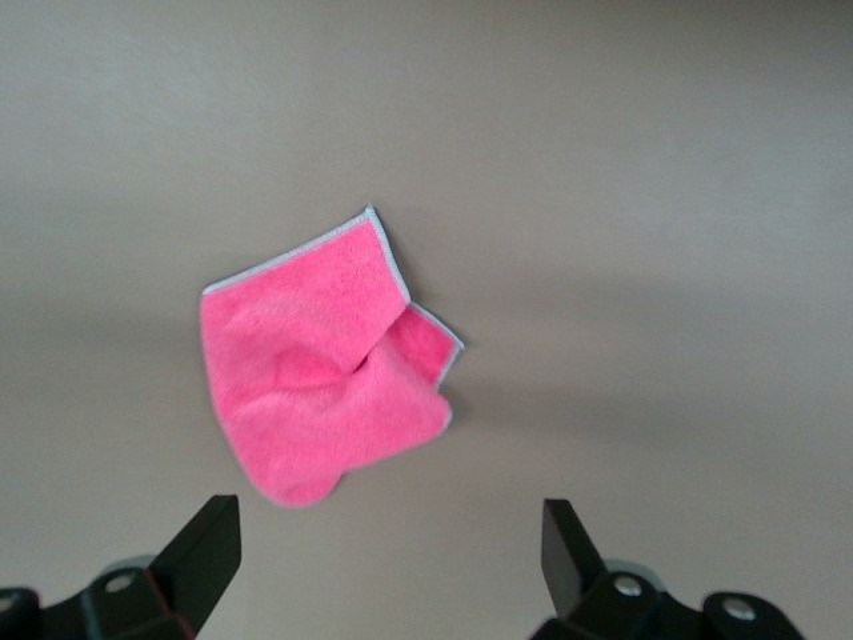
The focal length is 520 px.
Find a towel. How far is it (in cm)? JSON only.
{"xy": [327, 362], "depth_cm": 38.8}
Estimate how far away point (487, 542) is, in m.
0.44
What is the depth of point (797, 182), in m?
0.37
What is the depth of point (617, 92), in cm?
35.6
